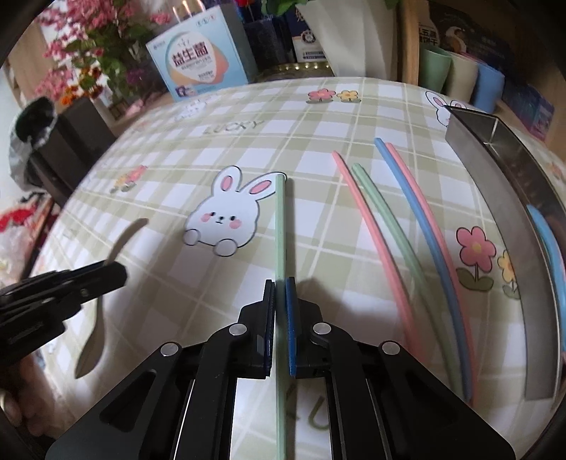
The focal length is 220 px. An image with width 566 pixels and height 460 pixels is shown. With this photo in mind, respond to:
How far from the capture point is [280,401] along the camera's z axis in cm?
9.5

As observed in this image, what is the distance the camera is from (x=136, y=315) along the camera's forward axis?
0.146m

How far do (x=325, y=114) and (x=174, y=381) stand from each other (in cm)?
28.5

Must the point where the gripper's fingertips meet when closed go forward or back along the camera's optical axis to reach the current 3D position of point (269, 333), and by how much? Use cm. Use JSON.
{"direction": "back", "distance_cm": 5.1}

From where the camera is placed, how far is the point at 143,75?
2.006 ft

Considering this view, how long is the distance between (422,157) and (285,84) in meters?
0.284

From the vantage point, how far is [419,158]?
0.169 meters

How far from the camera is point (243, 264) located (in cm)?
15.1

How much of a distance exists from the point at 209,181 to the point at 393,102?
0.263m

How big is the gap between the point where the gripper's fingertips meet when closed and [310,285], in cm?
1.9

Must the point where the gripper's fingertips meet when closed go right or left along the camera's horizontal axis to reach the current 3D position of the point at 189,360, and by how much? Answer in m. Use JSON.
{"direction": "left", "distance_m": 0.034}

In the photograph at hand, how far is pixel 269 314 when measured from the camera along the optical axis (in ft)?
0.296

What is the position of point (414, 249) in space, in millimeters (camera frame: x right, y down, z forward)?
(91, 10, 128)

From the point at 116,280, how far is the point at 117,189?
22.6 cm

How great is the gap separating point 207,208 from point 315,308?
0.138 metres

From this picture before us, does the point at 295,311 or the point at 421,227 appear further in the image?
the point at 421,227

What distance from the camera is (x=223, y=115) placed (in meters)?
0.300

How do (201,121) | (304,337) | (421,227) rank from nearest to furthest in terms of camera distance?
(304,337) < (421,227) < (201,121)

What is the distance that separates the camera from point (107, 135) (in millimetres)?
551

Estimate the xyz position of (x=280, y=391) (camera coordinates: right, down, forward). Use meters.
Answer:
(0.001, 0.087, 0.098)

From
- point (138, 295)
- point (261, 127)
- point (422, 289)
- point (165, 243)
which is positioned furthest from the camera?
point (261, 127)

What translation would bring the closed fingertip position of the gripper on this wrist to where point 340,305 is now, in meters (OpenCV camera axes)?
(0.035, 0.005, -0.008)

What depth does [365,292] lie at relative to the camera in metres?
0.122

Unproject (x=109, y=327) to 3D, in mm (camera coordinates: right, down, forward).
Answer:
(-157, 86, 144)

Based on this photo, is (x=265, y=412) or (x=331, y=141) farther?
(x=331, y=141)

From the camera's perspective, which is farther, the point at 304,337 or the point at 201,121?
the point at 201,121

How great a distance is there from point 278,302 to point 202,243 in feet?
0.271
